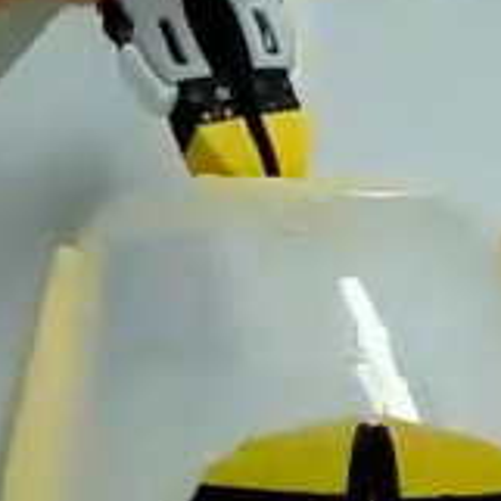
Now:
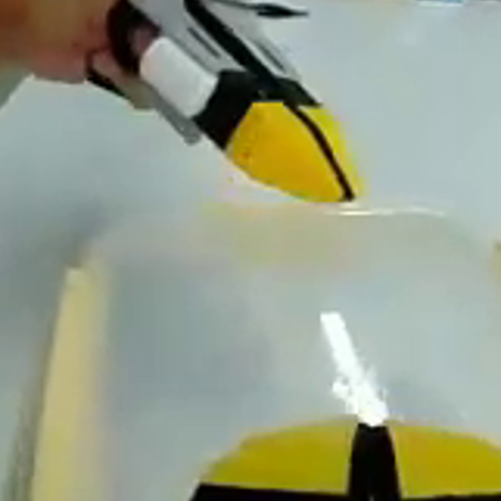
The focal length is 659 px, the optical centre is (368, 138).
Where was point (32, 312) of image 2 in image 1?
[29, 286]
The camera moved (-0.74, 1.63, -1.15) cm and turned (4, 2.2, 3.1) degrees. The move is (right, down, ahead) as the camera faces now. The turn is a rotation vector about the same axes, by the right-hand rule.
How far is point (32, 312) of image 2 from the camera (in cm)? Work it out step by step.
Match in image 1: (29, 286)
Lens distortion: too large to triangulate
Depth ~ 29.0 cm
